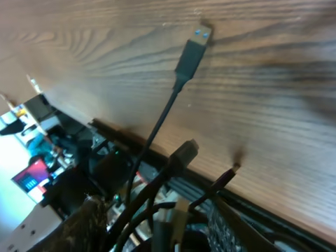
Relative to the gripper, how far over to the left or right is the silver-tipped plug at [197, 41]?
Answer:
Just about 2.7 cm right.
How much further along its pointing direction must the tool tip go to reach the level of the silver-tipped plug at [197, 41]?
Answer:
11.1 cm.
